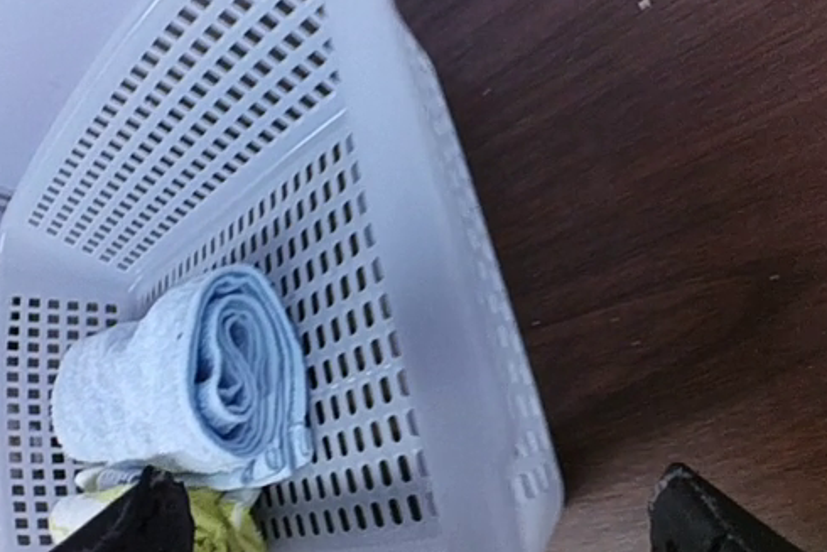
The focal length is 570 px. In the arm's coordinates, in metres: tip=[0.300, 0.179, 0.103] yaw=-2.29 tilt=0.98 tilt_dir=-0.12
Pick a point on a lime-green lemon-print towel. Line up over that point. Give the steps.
Lime-green lemon-print towel: at (225, 530)
Where the gripper would land: (612, 451)
Offset right in the picture ≈ -0.158 m
Offset up in the picture ≈ -0.041 m
Picture right, in the arm's axes = (cos(yaw), sin(yaw)) = (cos(-2.29), sin(-2.29)) = (-0.659, -0.752)
Picture up, in the arm's axes = (-sin(yaw), cos(yaw)) = (0.752, -0.659)
Move = offset right × picture right + offset up × picture up = -0.158 × (-0.659, -0.752) + (-0.041) × (0.752, -0.659) = (0.073, 0.146) m
Target = tip + move = (0.300, 0.179) + (0.073, 0.146) = (0.373, 0.325) m
Length of the move = √(0.073² + 0.146²) = 0.163 m
Lined up before the move (within 0.02 m)? 0.163 ≥ 0.02, so no
